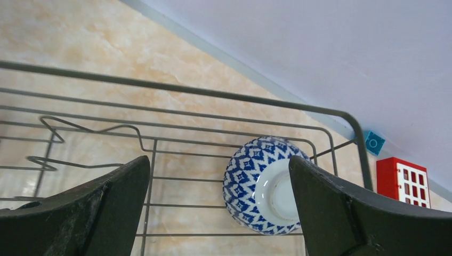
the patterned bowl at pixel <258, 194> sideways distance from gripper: 0.036 m right.
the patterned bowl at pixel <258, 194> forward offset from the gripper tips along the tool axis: 0.019 m.
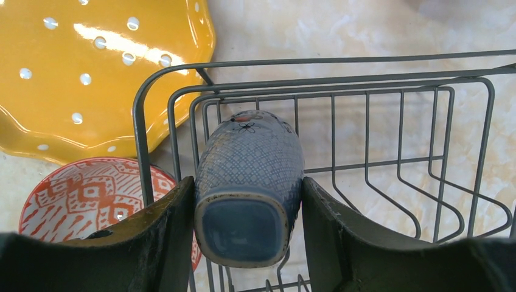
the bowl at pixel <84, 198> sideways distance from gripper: 0.133 m left.
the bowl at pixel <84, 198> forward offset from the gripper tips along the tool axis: 0.022 m.
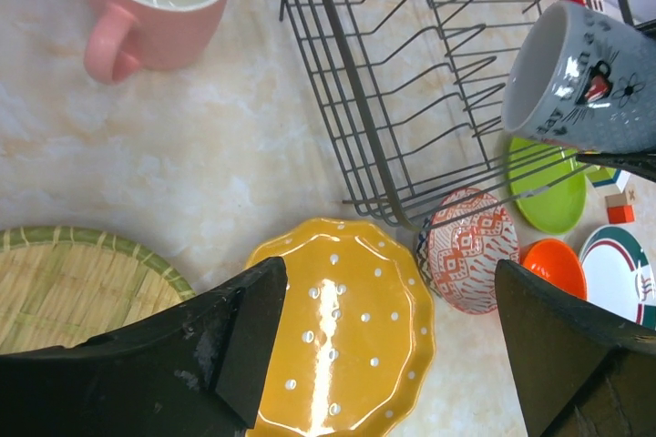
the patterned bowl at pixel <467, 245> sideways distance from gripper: 0.085 m right.
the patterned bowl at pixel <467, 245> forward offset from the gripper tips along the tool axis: 0.167 m.
